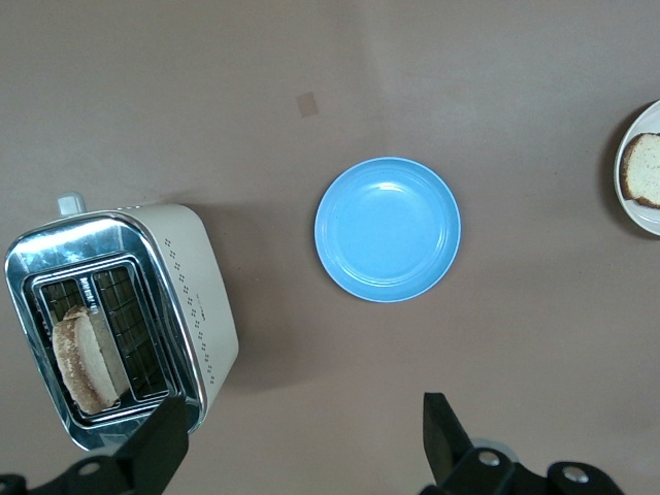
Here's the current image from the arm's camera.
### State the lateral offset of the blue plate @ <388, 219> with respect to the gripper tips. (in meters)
Right 0.086 m.

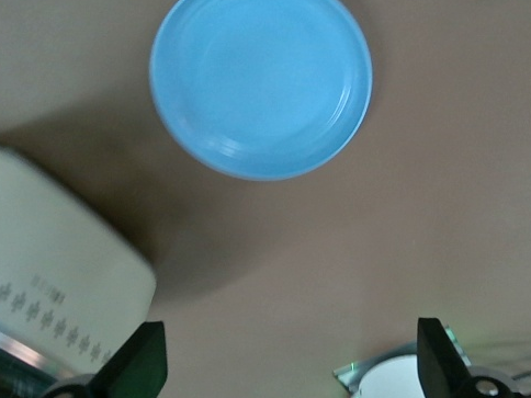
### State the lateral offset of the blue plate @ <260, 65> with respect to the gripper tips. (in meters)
Left 0.047 m.

